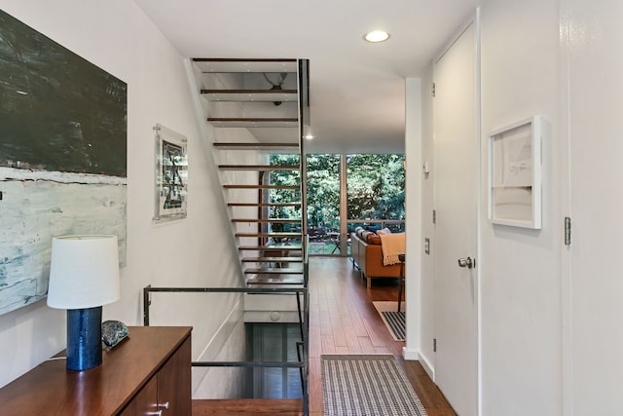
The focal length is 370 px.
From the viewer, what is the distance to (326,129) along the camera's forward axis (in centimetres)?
548

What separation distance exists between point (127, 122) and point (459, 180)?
1.89 m

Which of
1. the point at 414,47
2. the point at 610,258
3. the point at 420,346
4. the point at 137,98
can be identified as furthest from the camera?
the point at 420,346

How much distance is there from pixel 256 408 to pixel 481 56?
2.37m

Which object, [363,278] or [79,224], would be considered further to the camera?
[363,278]

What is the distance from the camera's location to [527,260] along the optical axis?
1513 millimetres

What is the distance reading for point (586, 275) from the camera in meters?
1.15

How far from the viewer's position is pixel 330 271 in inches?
299

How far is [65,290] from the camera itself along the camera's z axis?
110 centimetres

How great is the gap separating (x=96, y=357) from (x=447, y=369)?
2.14 meters

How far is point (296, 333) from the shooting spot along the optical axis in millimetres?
5516

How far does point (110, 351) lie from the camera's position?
129 cm

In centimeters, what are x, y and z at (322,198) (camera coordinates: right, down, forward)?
(29, -26, 973)

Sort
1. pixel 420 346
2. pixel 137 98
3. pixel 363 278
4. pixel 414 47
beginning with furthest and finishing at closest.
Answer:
pixel 363 278
pixel 420 346
pixel 414 47
pixel 137 98

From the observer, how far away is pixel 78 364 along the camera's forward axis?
1.15 meters

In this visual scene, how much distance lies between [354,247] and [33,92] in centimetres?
684

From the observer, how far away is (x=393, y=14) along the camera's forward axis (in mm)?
2029

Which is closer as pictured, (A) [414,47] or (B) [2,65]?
(B) [2,65]

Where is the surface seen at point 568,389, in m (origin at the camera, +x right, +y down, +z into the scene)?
(0.86, 0.61, 1.24)

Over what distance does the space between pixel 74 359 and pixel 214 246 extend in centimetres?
247

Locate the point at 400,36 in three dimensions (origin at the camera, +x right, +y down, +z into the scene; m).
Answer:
(0.56, -1.07, 2.32)

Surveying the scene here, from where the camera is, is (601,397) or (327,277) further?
(327,277)

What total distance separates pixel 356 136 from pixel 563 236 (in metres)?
5.07
